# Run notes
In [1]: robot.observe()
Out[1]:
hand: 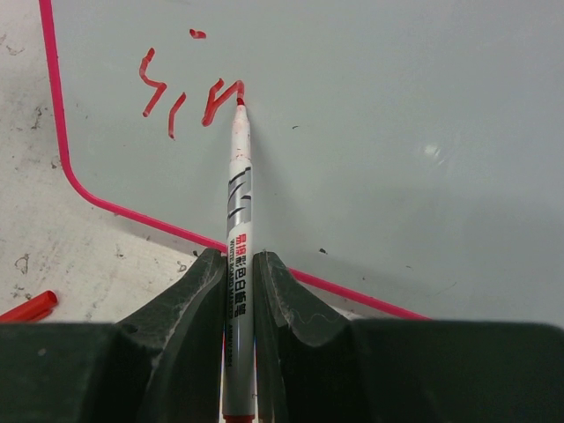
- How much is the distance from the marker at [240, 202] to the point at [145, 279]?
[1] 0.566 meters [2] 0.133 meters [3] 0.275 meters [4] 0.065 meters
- 2
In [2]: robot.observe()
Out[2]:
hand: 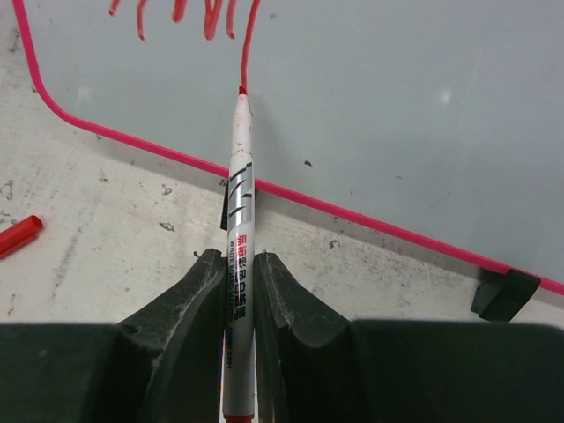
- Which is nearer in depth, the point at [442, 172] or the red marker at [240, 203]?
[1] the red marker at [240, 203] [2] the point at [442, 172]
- 1
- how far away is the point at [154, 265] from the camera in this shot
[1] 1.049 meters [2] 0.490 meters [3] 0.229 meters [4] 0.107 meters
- 3
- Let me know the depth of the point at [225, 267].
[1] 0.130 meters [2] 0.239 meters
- 1
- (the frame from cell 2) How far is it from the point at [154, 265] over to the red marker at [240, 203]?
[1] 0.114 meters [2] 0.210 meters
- 1
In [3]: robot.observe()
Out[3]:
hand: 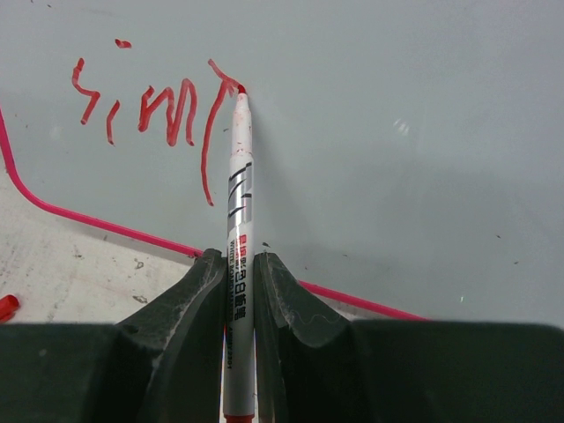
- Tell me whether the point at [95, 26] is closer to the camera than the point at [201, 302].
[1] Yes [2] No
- 2
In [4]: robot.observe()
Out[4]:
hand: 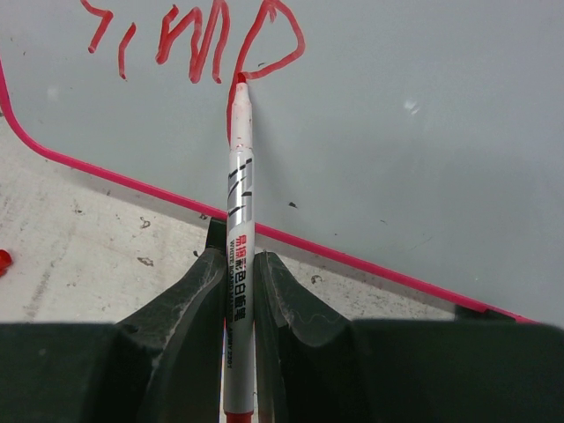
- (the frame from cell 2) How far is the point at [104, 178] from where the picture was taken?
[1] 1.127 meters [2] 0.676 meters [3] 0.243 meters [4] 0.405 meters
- 3
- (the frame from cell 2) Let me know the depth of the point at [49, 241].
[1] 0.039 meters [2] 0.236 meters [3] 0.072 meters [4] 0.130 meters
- 2
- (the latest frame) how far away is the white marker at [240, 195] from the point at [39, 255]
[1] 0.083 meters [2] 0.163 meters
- 2
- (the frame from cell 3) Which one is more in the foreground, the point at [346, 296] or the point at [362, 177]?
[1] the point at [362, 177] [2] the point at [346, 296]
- 1
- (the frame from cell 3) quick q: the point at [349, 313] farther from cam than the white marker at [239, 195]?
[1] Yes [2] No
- 1
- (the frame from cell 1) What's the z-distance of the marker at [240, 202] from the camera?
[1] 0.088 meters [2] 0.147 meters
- 2
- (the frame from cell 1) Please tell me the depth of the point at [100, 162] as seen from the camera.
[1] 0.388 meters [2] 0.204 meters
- 2
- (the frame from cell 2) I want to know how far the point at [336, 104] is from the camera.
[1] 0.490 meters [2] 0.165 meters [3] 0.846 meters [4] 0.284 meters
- 2
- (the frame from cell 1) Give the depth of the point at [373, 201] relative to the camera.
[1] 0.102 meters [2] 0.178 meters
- 2
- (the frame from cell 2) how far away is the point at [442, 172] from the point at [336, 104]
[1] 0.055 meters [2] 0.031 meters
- 1
